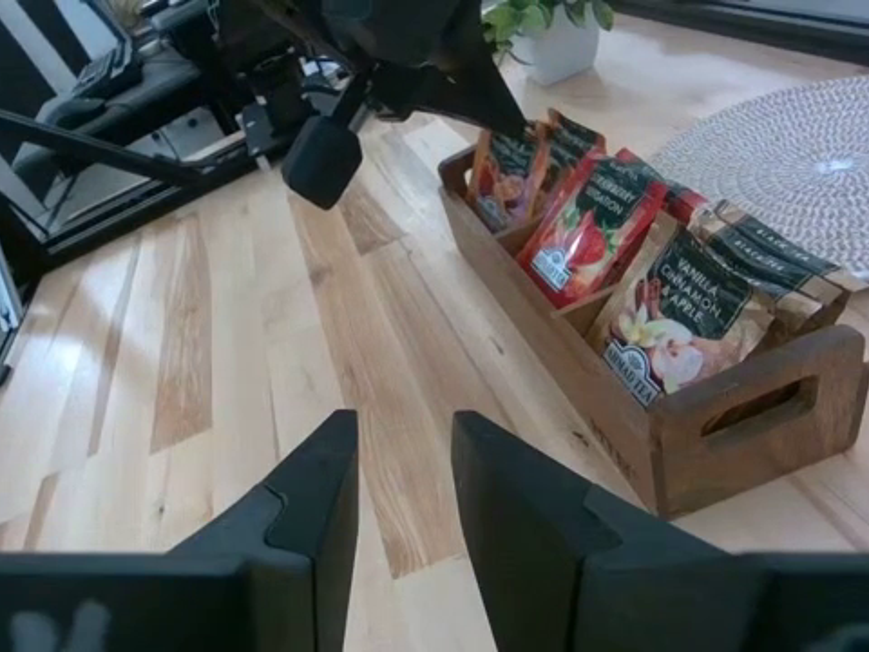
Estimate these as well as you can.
Input: gripper has to go left to reach the tray at column 710, row 426? Return a boolean.
Output: false
Input: What's the remaining forward stroke to the tray at column 710, row 426?
Output: Close to 0.085 metres.
